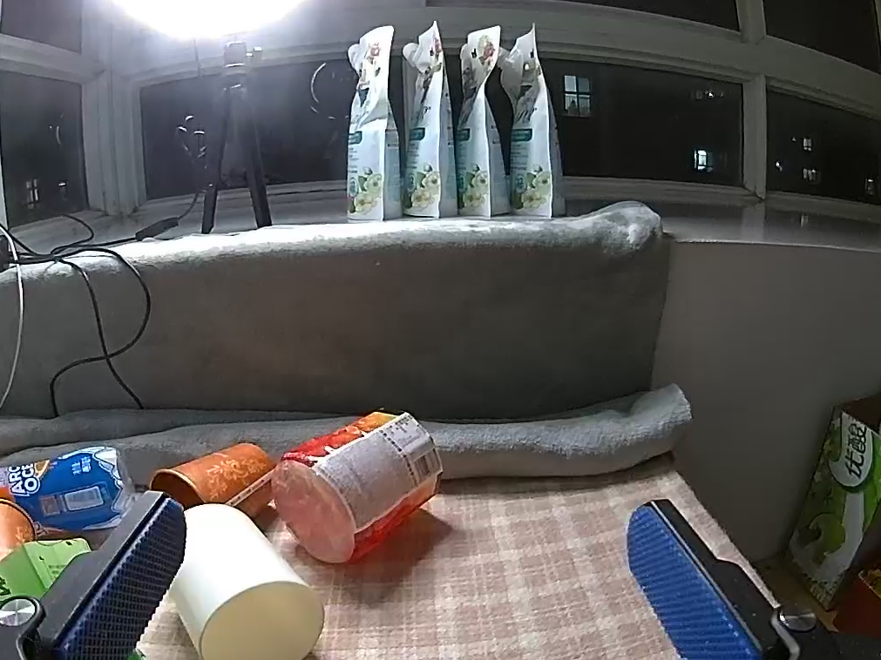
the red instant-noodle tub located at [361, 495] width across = 7.7 cm.
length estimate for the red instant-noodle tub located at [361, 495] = 12.0 cm.
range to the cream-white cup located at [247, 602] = 23.6 cm.
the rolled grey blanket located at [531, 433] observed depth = 41.7 cm.
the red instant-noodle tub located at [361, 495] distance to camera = 32.1 cm.
